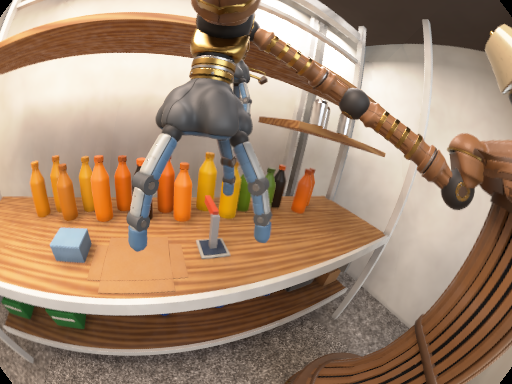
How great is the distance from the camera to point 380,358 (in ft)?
1.426

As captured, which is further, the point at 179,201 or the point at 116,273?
the point at 179,201

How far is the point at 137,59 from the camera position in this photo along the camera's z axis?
2.404ft

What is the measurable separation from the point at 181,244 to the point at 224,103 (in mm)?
548

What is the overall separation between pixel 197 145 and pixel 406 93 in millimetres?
1875

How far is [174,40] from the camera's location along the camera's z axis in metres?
0.474

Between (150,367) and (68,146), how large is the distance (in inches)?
55.94

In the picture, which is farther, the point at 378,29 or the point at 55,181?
the point at 378,29

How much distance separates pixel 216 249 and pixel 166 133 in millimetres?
498

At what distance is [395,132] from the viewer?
0.427m

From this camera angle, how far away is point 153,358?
68.6 centimetres

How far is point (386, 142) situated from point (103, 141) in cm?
225.1

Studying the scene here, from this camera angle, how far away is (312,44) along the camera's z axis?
1022 millimetres

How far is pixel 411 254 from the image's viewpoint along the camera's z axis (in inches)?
46.78

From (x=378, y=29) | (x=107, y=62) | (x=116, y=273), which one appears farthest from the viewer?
(x=378, y=29)

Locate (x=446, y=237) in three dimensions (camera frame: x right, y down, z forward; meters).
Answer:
(1.532, 0.366, 0.908)

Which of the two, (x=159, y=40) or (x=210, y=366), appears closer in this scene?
(x=159, y=40)

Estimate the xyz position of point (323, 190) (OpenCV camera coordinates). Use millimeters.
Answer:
(691, -15, 1830)

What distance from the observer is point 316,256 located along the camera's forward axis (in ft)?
2.221

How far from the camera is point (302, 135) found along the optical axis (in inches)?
51.92

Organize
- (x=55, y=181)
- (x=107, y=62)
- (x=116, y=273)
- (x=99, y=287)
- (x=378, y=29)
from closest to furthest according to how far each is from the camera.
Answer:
(x=99, y=287) → (x=116, y=273) → (x=55, y=181) → (x=107, y=62) → (x=378, y=29)

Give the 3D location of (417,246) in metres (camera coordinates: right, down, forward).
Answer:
(1.403, 0.473, 1.146)

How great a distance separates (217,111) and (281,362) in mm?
1382
